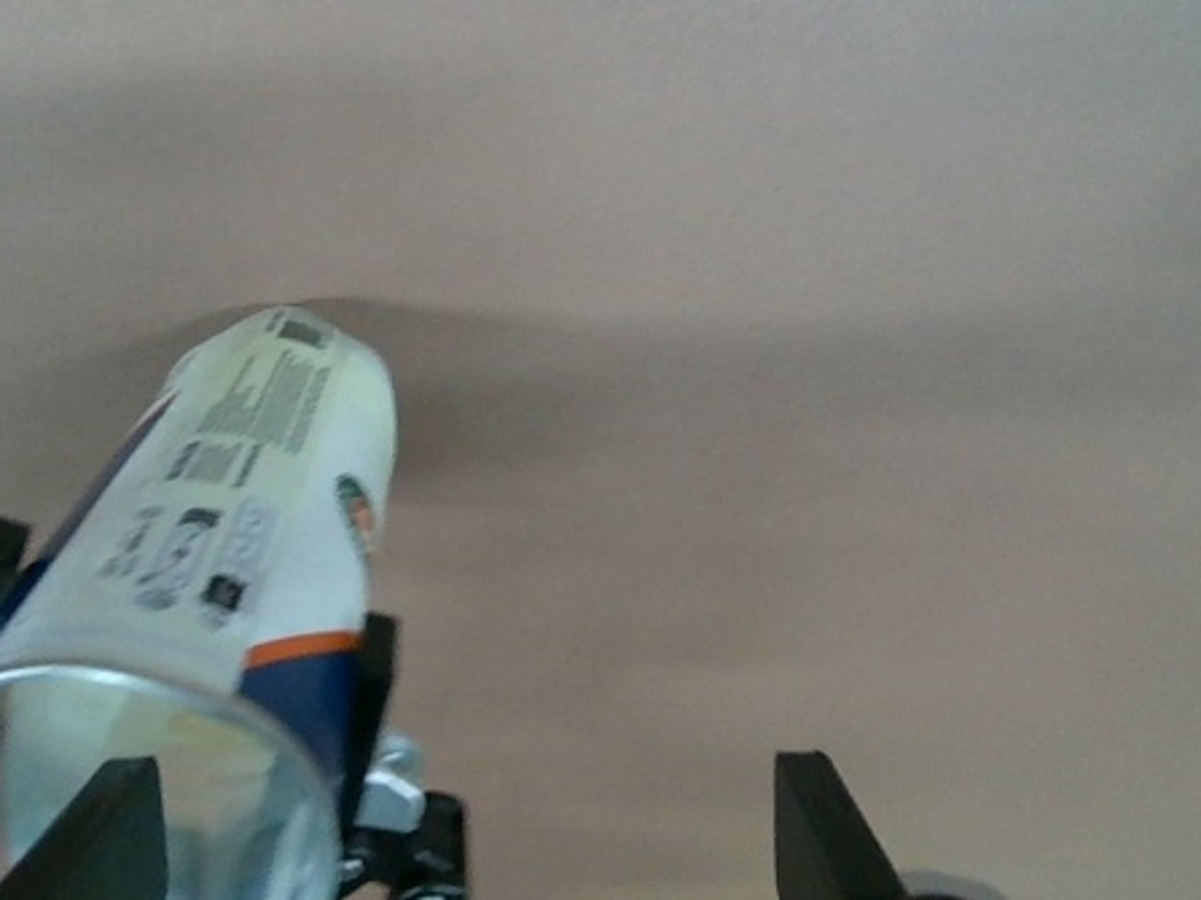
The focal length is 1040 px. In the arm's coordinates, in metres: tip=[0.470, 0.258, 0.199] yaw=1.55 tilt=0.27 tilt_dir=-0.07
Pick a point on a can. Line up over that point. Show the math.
Can: at (184, 630)
Going straight down, the gripper lands at: (505, 350)
Offset right in the picture ≈ -0.046 m
Offset up in the picture ≈ 0.019 m (as if seen from straight overhead; perspective puts the point's pixel below the landing spot)
Picture right, in the arm's axes = (cos(yaw), sin(yaw)) = (cos(1.55), sin(1.55)) = (0.021, 1.000)
Picture up, in the arm's axes = (-sin(yaw), cos(yaw)) = (-1.000, 0.021)
Move = offset right × picture right + offset up × picture up = -0.046 × (0.021, 1.000) + 0.019 × (-1.000, 0.021) = (-0.020, -0.046) m
Goal = tip + move = (0.470, 0.258) + (-0.020, -0.046) = (0.450, 0.212) m
Distance to move = √((-0.020)² + (-0.046)²) = 0.050 m
Lined up before moving (within 0.02 m)? 0.050 ≥ 0.02, so no
